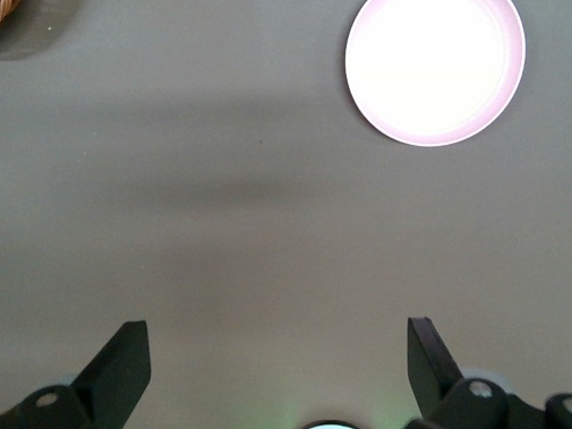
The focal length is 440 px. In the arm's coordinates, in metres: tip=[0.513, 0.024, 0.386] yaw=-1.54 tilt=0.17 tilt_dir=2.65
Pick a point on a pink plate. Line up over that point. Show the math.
Pink plate: at (435, 54)
Going straight down, the gripper lands at: (321, 133)
Gap right in the image ~ 0.130 m
Gap up in the image ~ 0.093 m
Image right, in the arm's axes = (cos(yaw), sin(yaw)) = (cos(-1.54), sin(-1.54)) = (0.031, -1.000)
Image up, in the arm's axes = (-sin(yaw), cos(yaw)) = (1.000, 0.031)
Move = gap right * image right + gap up * image up = 0.130 * (0.031, -1.000) + 0.093 * (1.000, 0.031) = (0.097, -0.127) m
New position = tip + move = (0.513, 0.024) + (0.097, -0.127) = (0.610, -0.103) m
Length of the move = sqrt(0.097**2 + (-0.127)**2) = 0.160 m
Lined up already (within 0.02 m)? 0.160 >= 0.02, so no
